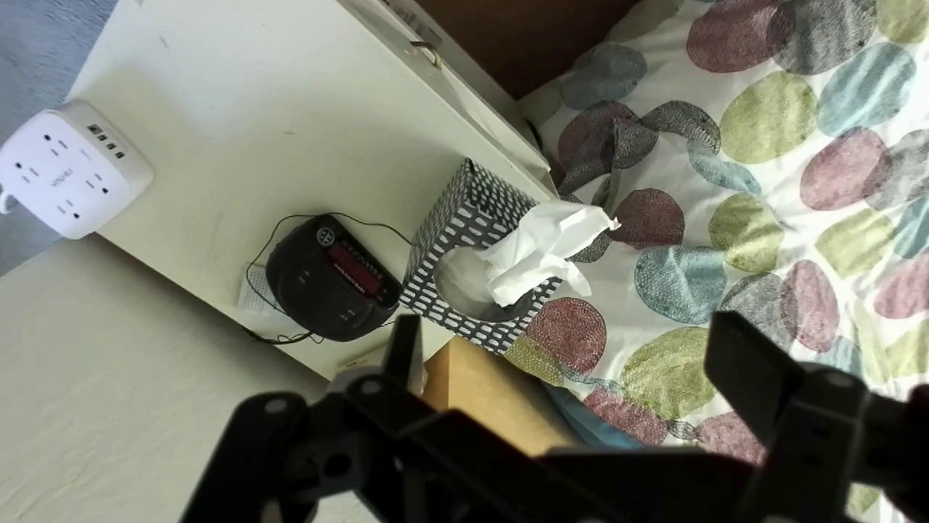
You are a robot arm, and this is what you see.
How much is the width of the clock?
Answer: 0.136 meters
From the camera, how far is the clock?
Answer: 0.554 meters
